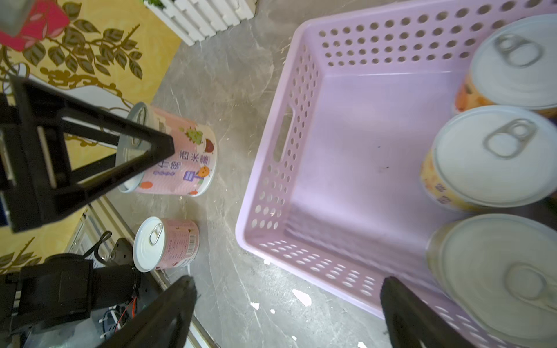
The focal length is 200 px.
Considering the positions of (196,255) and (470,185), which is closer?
(470,185)

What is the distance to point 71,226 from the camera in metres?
0.517

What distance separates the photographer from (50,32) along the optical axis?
0.389 meters

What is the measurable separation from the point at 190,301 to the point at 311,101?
26.1 centimetres

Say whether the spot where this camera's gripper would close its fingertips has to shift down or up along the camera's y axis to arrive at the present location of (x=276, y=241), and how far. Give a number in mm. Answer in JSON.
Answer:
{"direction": "down", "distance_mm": 24}

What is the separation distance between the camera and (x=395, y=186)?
22.6cm

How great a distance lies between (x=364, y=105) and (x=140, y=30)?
57.6cm

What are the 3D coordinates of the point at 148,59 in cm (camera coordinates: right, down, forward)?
(-35.8, -28.3, 51.6)

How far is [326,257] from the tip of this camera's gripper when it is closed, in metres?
0.142

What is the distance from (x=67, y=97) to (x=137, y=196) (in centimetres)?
39.9

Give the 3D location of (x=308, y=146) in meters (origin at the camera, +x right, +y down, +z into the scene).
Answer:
(0.037, -0.038, 0.287)

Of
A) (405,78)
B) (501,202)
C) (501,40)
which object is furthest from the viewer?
(405,78)

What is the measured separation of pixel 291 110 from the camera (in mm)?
266

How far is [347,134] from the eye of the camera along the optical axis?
0.265 m

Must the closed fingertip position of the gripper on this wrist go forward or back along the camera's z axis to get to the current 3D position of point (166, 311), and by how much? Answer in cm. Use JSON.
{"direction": "back", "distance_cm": 1.7}

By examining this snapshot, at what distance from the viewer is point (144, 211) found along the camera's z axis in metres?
0.413

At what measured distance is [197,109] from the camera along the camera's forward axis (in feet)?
1.379

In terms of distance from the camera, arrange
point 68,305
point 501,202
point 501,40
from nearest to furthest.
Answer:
point 501,202
point 501,40
point 68,305

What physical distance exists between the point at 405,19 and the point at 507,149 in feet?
0.474

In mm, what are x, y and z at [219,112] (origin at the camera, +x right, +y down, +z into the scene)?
(-127, -116, 388)

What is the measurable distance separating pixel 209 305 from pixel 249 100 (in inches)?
12.68

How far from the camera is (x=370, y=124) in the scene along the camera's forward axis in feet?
0.836

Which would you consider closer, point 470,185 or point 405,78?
point 470,185

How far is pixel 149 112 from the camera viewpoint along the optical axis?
6.57 inches

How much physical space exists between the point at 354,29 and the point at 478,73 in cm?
12.4

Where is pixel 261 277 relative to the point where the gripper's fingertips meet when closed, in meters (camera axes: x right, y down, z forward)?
(-0.031, 0.081, 0.174)

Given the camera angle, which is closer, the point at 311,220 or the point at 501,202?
the point at 501,202
